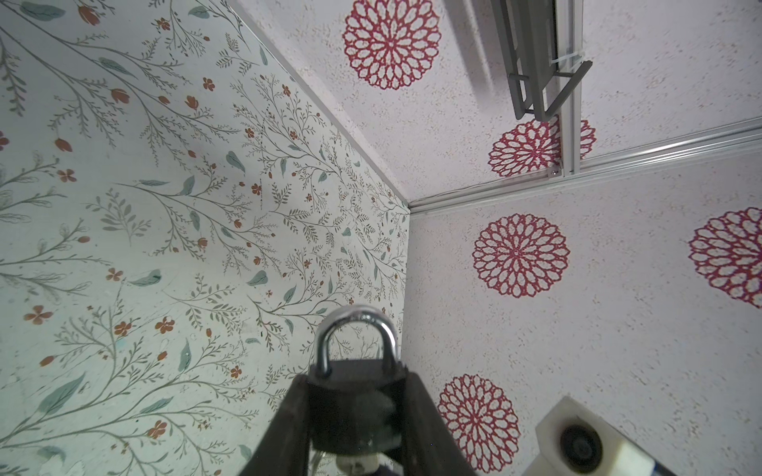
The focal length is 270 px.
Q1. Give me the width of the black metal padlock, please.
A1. 31 millimetres

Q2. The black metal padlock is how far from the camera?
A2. 79 millimetres

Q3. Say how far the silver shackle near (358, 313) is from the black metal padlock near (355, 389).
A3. 21 millimetres

